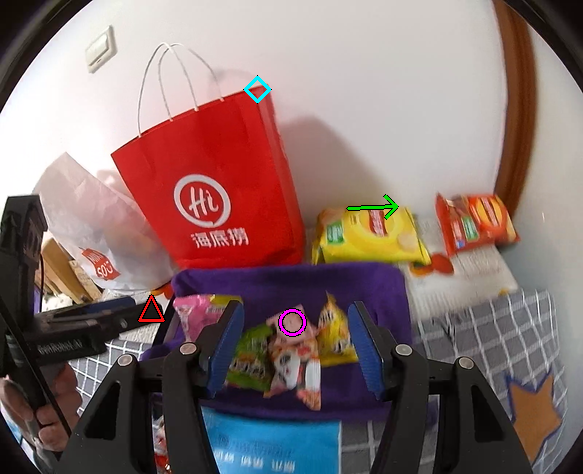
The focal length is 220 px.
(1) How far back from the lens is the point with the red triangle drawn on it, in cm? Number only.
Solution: 13.9
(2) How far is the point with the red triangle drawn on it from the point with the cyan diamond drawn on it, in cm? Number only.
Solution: 22.2
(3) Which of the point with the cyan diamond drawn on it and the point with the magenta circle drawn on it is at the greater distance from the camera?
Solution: point with the magenta circle drawn on it
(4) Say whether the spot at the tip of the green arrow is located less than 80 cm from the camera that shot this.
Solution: Yes.
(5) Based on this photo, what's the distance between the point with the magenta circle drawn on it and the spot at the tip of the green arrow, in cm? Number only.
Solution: 30.8
